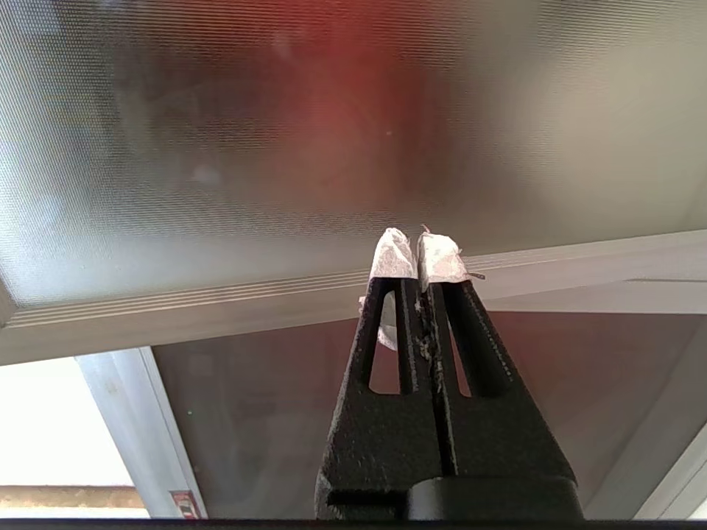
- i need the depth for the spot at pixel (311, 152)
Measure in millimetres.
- About 313 millimetres
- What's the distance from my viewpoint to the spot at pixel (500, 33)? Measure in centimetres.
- About 28.6 centimetres
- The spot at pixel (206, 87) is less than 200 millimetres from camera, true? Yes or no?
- No
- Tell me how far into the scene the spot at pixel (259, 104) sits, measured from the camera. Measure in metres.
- About 0.295 metres
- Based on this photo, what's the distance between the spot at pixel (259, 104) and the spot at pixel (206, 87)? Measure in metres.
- About 0.032 metres
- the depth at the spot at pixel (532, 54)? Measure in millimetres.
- About 291 millimetres
